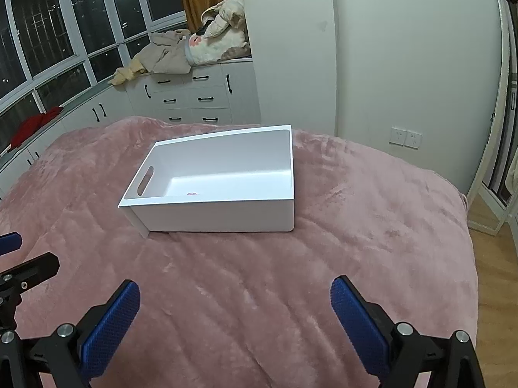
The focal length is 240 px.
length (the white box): 31.9 centimeters
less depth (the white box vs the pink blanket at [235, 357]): The pink blanket
